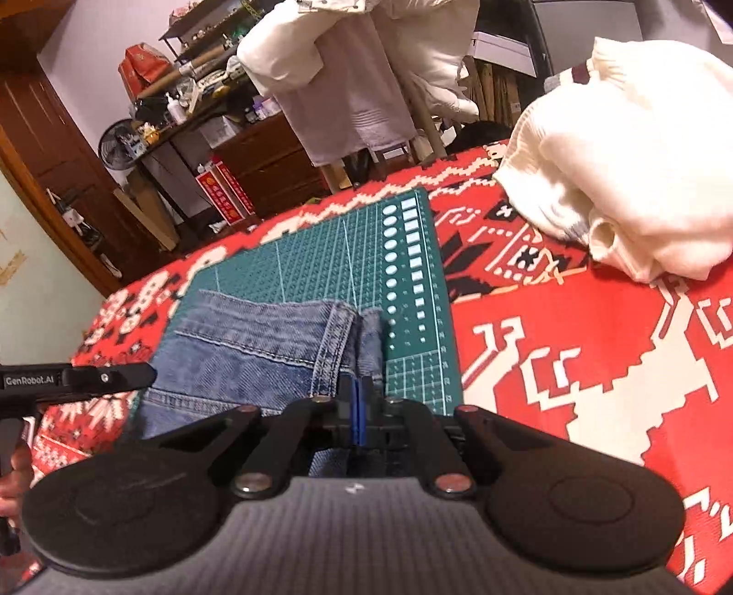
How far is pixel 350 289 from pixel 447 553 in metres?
0.22

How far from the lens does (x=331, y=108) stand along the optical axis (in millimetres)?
684

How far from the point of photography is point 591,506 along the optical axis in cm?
3.9

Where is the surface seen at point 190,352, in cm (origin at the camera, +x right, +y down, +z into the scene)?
(-11.7, 3.8, 22.4)

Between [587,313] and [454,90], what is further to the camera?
[454,90]

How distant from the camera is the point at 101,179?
1.91 meters

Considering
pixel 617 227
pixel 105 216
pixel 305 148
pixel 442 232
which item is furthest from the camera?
pixel 105 216

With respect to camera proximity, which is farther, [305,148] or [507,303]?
[305,148]

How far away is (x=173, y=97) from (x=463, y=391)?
1.95 m

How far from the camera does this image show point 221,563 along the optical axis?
3.4 cm

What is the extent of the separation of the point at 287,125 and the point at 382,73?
93.7cm

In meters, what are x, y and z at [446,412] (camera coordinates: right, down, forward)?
(0.045, 0.054, 0.153)

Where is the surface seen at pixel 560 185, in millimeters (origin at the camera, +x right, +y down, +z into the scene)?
(134, -74, 182)

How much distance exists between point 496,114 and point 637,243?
1344 mm

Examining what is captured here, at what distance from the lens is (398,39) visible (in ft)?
1.86

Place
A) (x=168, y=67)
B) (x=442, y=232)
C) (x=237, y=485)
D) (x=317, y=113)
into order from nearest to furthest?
(x=237, y=485) < (x=442, y=232) < (x=317, y=113) < (x=168, y=67)

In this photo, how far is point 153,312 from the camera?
15.57 inches

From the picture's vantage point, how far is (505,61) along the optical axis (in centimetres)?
96.2

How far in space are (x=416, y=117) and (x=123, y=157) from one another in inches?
78.71

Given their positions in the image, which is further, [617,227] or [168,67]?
[168,67]

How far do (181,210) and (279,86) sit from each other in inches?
70.01

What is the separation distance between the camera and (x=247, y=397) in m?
0.19

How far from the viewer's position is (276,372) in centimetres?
18.7
